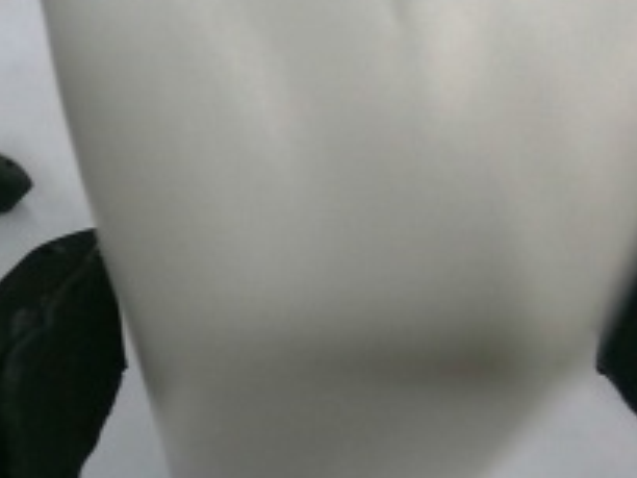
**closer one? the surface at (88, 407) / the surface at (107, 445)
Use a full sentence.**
Measured from the camera, the closer of the surface at (88, 407) and the surface at (107, 445) is the surface at (88, 407).

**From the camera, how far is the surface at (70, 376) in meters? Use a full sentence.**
The surface at (70, 376) has a depth from the camera of 0.076 metres.

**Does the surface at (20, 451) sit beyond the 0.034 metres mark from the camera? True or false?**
true

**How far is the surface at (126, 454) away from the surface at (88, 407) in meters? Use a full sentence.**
In the real scene, the surface at (126, 454) and the surface at (88, 407) are separated by 0.146 metres, point to point.

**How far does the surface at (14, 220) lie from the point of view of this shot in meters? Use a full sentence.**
Looking through the camera, the surface at (14, 220) is about 0.266 metres away.

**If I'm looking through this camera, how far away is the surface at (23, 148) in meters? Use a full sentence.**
The picture puts the surface at (23, 148) at a depth of 0.289 metres.

